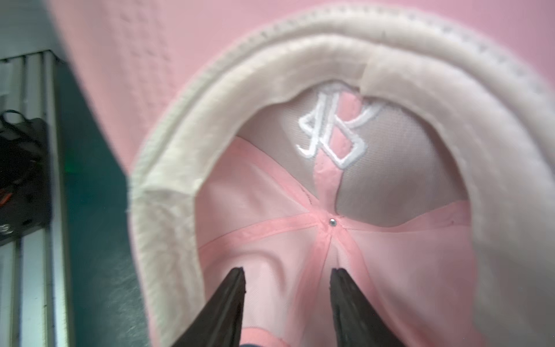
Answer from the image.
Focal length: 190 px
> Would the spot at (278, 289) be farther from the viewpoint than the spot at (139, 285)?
no
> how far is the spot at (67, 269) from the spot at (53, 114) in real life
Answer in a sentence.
Measured point to point, the spot at (53, 114) and the spot at (67, 269) are 0.280 m apart.
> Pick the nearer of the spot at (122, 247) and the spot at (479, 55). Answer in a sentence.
The nearer to the camera, of the spot at (122, 247) and the spot at (479, 55), is the spot at (479, 55).
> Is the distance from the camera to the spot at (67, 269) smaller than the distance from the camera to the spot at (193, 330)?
no
